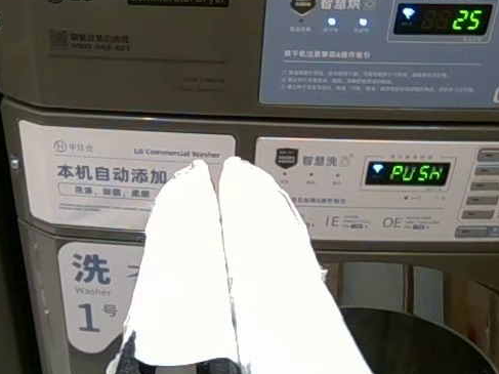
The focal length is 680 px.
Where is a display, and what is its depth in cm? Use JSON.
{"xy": [420, 18], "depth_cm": 50.2}
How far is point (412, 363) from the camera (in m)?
0.737
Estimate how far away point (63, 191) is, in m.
0.620
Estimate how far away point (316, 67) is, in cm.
52.8
